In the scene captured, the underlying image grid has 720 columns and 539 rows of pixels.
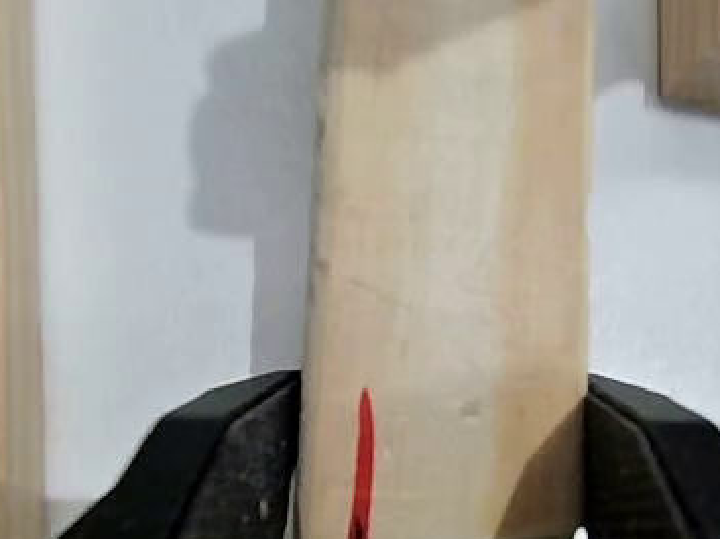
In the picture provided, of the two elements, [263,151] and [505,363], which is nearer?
[505,363]

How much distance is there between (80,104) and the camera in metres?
0.14

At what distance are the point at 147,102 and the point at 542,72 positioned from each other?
3.22 inches

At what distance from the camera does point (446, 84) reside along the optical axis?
0.311 ft

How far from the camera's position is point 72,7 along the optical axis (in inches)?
5.69

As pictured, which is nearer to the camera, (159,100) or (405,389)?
(405,389)

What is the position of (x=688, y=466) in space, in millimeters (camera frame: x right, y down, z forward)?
(35, 21, 60)

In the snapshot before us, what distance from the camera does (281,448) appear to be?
87 millimetres

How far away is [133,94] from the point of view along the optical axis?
0.457 feet

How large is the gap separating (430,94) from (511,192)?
0.060 ft

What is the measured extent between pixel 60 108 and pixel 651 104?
127mm

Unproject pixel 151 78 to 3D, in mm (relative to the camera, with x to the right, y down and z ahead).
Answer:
(-41, -38, 141)

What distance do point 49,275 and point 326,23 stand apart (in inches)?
2.79

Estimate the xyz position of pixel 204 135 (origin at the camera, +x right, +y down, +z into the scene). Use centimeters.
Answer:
(-3.1, -2.6, 13.7)

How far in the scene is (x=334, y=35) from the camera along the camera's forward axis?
0.10 metres

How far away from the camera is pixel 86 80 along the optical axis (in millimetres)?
140

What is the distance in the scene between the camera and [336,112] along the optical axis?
93 mm

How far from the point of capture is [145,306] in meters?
0.12

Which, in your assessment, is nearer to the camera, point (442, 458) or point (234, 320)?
point (442, 458)

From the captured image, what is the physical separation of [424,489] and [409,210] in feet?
0.13

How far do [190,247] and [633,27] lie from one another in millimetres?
114
